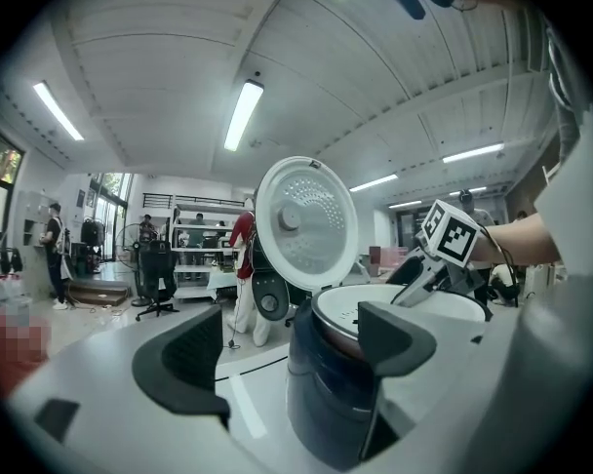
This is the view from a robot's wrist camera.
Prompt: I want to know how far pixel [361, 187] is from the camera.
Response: 3.41 meters.

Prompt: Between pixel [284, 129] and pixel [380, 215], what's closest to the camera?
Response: Pixel [284, 129].

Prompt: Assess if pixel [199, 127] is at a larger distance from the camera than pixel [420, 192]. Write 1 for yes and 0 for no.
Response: 0

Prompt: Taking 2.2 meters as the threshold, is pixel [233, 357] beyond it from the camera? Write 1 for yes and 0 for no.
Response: 0

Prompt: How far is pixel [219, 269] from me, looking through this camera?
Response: 2.21 meters.

